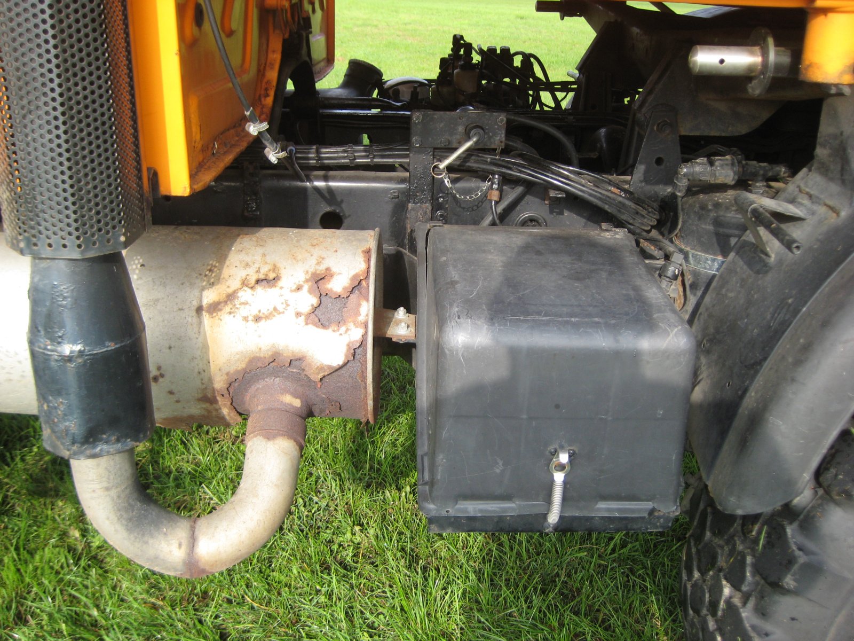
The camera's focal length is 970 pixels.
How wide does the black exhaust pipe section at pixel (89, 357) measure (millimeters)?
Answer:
I'd estimate 169 millimeters.
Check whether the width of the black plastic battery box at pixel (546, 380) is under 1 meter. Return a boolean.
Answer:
True
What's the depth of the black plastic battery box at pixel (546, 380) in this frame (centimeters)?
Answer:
It's about 144.6 centimeters away.
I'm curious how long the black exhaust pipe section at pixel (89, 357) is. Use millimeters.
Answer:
287 millimeters.
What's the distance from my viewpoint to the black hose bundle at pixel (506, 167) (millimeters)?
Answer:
Around 1923 millimeters.
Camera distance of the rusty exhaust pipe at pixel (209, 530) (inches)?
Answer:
Looks like 61.3 inches.
